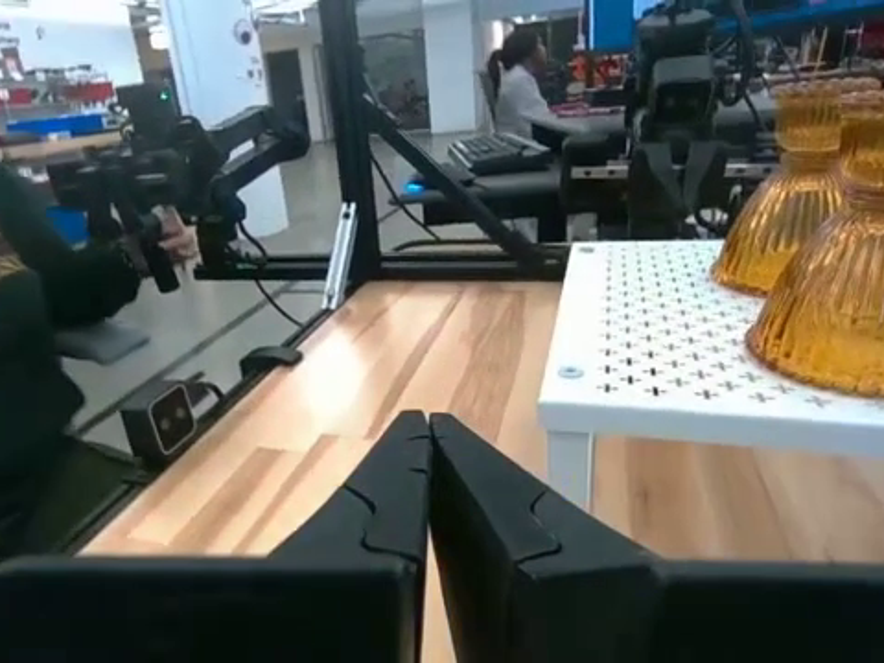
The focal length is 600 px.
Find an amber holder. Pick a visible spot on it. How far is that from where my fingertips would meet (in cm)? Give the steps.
Where the fingertips would meet: pixel (431, 439), depth: about 10.9 cm
Amber holder: pixel (855, 330), depth: about 19.4 cm
Ahead = object depth - fingertip depth = 19.4 - 10.9 = 8.5 cm
Right of the fingertips: about 14.7 cm
Down from the fingertips: about -2.1 cm
Distance = sqrt(ahead^2 + right^2 + down^2) = sqrt(8.5^2 + 14.7^2 + (-2.1)^2) = 17.1 cm
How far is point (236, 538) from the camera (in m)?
0.37
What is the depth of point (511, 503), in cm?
6.9
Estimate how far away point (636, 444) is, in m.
0.41
